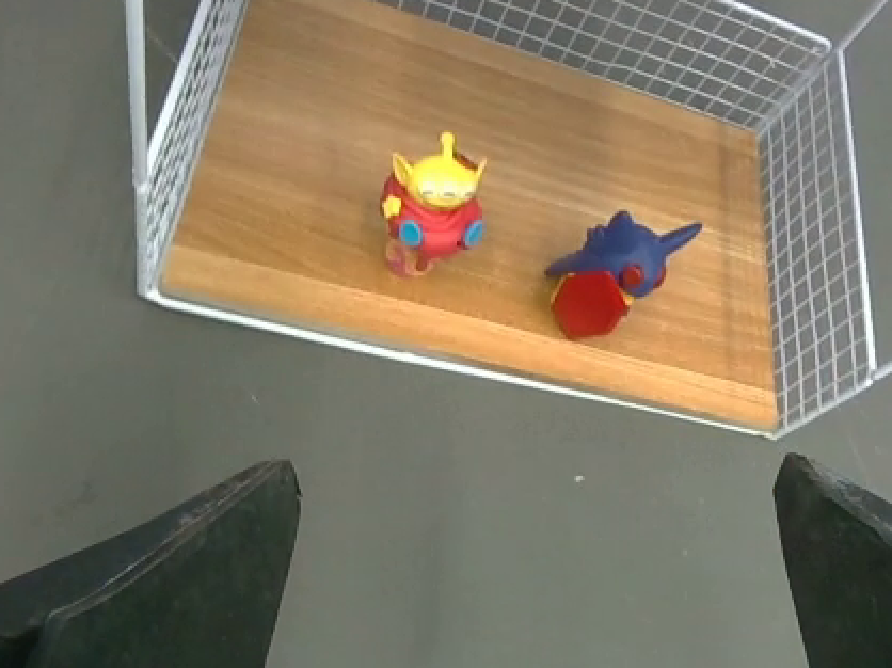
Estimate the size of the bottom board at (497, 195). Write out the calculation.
Actual size ≈ 28.7 cm
Endpoints: (210, 131), (764, 255)
Size in the image = √((764 - 210)² + (255 - 131)²) = 568 px
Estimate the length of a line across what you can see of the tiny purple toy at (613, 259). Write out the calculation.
Actual size ≈ 3.7 cm
Endpoints: (587, 230), (646, 295)
Size in the image = √((646 - 587)² + (295 - 230)²) = 88 px
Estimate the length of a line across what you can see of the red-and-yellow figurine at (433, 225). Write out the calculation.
Actual size ≈ 4.5 cm
Endpoints: (433, 156), (433, 267)
Size in the image = 267 - 156 = 111 px
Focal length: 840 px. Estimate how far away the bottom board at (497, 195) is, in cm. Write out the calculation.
Depth = focal length × actual size / size in the image = 840 × 28.7 / 568 = 42.4 cm
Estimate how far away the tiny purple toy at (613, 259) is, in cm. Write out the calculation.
Depth = focal length × actual size / size in the image = 840 × 3.7 / 88 = 35.3 cm
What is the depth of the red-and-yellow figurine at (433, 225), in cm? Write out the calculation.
Depth = focal length × actual size / size in the image = 840 × 4.5 / 111 = 34.1 cm
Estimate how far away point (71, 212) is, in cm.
34.3
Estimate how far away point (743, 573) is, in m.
0.389
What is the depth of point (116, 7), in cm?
38.9
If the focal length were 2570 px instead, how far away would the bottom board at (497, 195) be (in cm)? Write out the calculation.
Depth = focal length × actual size / size in the image = 2570 × 28.7 / 568 = 129.9 cm
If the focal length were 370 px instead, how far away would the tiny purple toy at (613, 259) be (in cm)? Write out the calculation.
Depth = focal length × actual size / size in the image = 370 × 3.7 / 88 = 15.6 cm
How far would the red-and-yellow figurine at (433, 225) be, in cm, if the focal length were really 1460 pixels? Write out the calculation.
Depth = focal length × actual size / size in the image = 1460 × 4.5 / 111 = 59.2 cm
